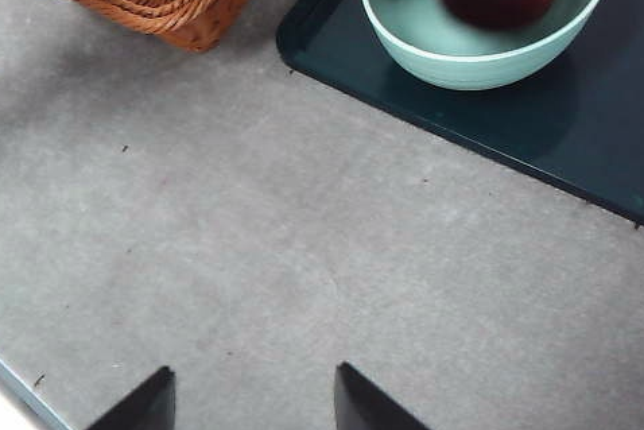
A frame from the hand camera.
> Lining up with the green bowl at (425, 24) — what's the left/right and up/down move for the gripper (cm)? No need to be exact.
10 right / 6 up
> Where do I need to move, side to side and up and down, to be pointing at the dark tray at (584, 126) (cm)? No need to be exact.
17 right / 1 up
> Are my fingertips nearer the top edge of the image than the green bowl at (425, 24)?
no
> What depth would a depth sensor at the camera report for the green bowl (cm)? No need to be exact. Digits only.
36
